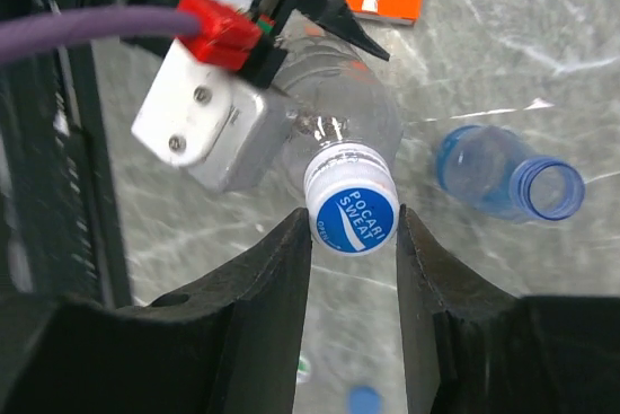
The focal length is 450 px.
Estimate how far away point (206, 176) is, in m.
0.16
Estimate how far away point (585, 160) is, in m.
0.43
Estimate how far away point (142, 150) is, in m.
0.42
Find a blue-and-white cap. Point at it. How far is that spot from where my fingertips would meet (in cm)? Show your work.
Where the fingertips would meet: pixel (352, 218), depth ≈ 14.9 cm
Blue-and-white cap: pixel (352, 207), depth ≈ 13.7 cm
Forward = object depth - fingertip depth = 13.7 - 14.9 = -1.2 cm
Right of the fingertips ≈ 0.0 cm
Down from the fingertips ≈ -0.5 cm
Distance = √(forward² + right² + down²) = √((-1.2)² + 0.0² + (-0.5)²) = 1.3 cm
